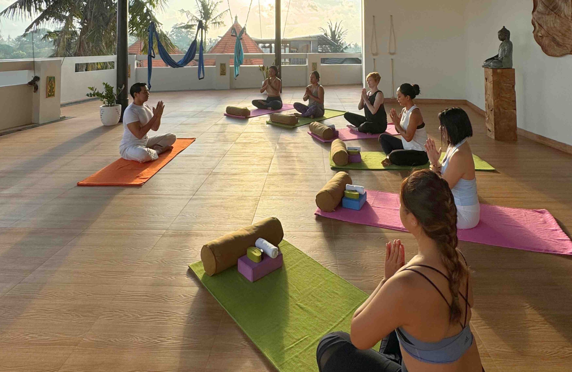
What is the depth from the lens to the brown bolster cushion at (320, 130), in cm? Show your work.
Edges: (308, 126), (334, 135)
Real span across the line of sight ≈ 37.2 cm
Span in pixels = √((334 − 308)² + (135 − 126)²) = 28 px
Focal length ≈ 460 px
Depth = focal length × real span ÷ span in pixels = 460 × 37.2 ÷ 28 = 611.1 cm
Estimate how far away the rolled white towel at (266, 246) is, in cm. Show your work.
Edges: (256, 240), (278, 255)
Real span across the line of sight ≈ 15.3 cm
Span in pixels = √((278 − 256)² + (255 − 240)²) = 27 px
Depth = focal length × real span ÷ span in pixels = 460 × 15.3 ÷ 27 = 260.7 cm
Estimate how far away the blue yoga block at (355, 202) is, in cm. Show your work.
Edges: (341, 204), (366, 199)
Real span across the line of sight ≈ 20.3 cm
Span in pixels = √((366 − 341)² + (204 − 199)²) = 25 px
Depth = focal length × real span ÷ span in pixels = 460 × 20.3 ÷ 25 = 373.5 cm
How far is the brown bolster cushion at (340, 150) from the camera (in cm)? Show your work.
Edges: (337, 138), (340, 166)
Real span across the line of sight ≈ 28.8 cm
Span in pixels = √((340 − 337)² + (166 − 138)²) = 28 px
Depth = focal length × real span ÷ span in pixels = 460 × 28.8 ÷ 28 = 473.1 cm
